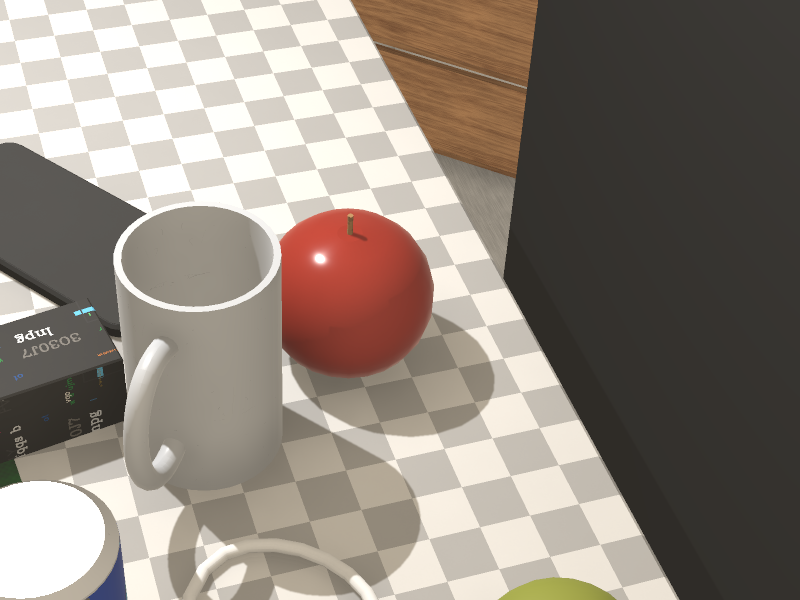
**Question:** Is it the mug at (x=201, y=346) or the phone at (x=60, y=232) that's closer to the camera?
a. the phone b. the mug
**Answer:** b

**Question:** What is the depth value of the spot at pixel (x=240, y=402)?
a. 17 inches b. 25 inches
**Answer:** b

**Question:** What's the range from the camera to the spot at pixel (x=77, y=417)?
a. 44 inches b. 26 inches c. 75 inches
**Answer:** b

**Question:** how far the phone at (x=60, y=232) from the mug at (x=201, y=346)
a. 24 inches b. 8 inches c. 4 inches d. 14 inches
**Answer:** b

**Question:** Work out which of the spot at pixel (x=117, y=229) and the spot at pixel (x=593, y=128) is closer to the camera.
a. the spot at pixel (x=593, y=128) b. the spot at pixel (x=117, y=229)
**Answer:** b

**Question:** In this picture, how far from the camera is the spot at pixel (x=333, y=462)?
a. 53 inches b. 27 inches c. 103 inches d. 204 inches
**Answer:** b

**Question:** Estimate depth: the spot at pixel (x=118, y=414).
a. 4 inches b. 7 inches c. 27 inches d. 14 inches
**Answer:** c

